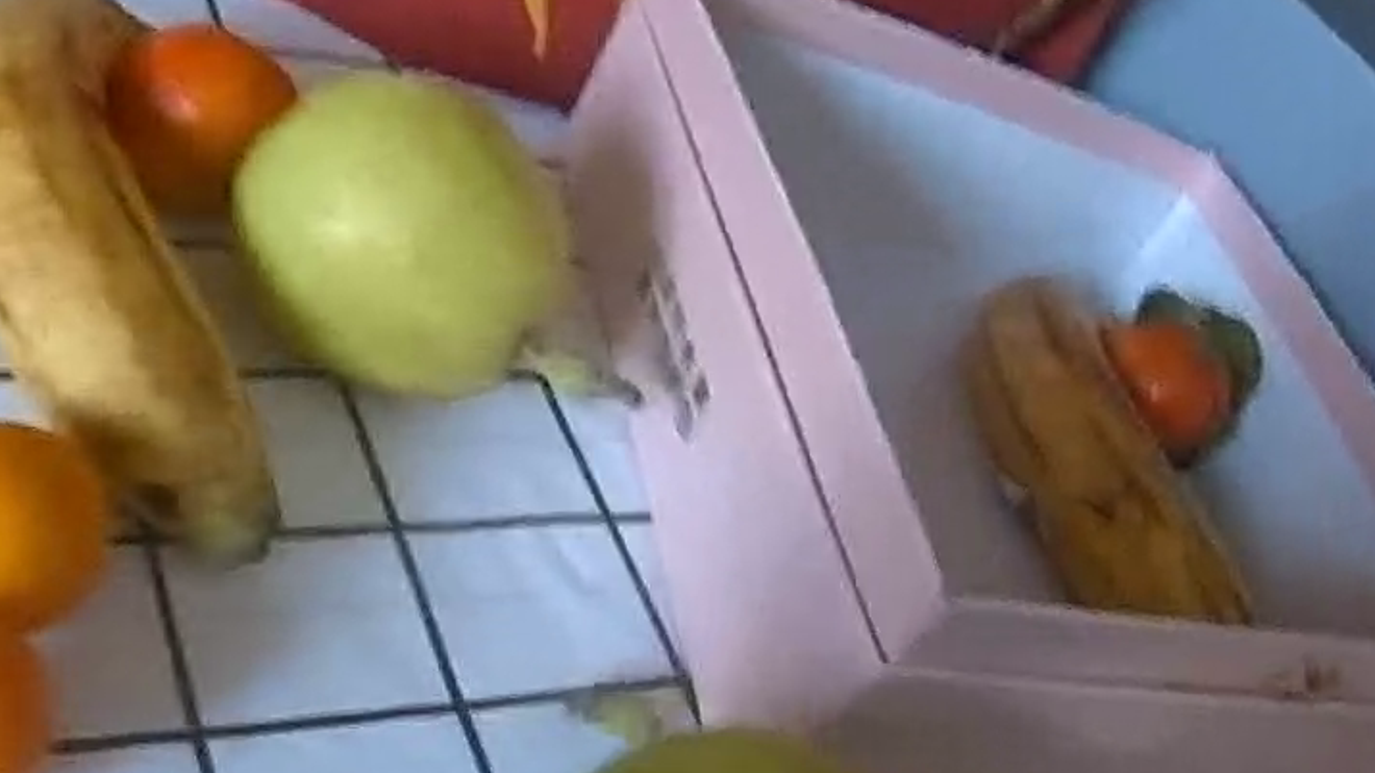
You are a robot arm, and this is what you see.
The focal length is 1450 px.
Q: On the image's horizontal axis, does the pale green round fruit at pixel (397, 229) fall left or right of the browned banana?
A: left
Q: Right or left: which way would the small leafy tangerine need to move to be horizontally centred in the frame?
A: left
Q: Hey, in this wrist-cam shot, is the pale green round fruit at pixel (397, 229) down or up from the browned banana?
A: up
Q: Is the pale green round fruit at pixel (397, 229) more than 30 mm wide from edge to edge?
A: yes
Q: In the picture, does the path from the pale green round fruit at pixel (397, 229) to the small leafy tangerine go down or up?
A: down
